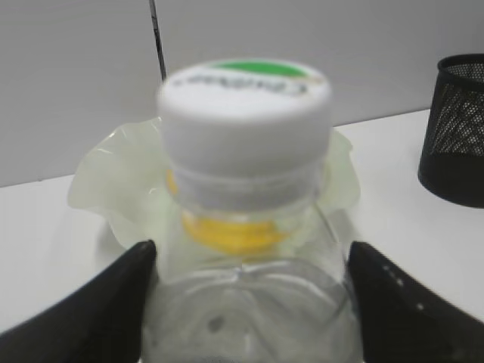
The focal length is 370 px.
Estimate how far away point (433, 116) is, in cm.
30.5
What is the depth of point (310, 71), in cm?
40.3
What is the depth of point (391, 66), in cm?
43.1
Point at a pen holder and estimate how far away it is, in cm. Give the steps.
Position in the image: (451, 169)
Edge pixels: (451, 57), (451, 200)
Apparent size = 200 − 57 = 143 px
True size ≈ 11.9 cm
Distance = focal length × true size / apparent size = 370 × 11.9 / 143 = 30.8 cm
